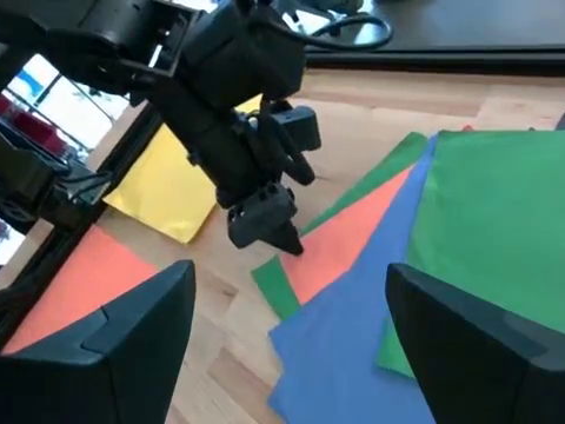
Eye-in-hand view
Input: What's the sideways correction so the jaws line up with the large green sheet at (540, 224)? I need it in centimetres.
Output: 20.7 cm to the right.
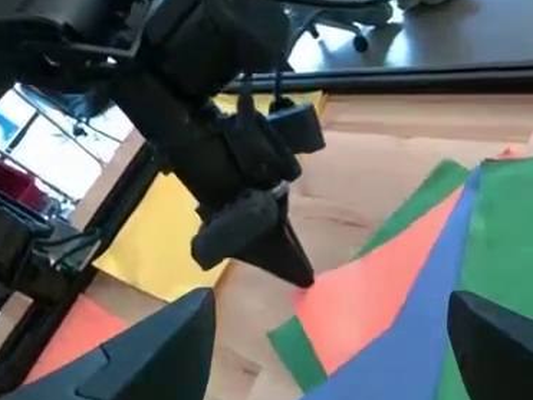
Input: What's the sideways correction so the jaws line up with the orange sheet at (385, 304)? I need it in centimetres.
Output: 6.5 cm to the right.
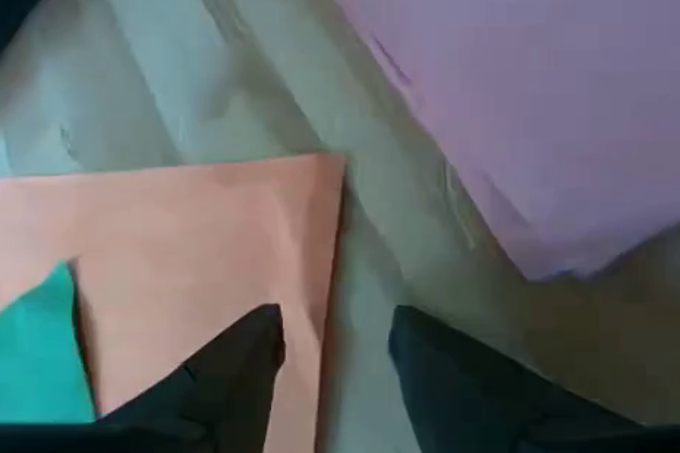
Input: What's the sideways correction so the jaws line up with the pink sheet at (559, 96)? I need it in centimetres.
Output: 4.5 cm to the right.
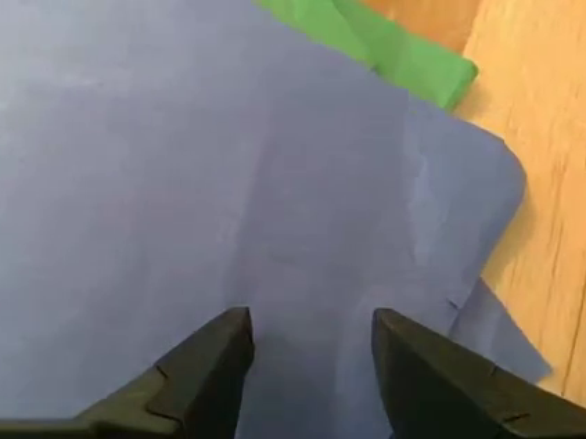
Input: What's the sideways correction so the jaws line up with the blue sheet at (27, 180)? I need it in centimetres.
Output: 7.8 cm to the left.
